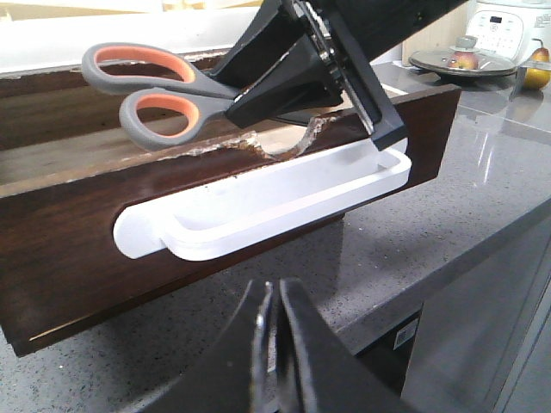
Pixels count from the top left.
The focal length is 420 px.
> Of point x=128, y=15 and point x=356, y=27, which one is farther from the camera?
The farther one is point x=128, y=15.
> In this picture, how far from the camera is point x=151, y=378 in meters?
The depth is 0.316 m.
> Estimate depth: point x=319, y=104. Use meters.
I'd estimate 0.271 m.
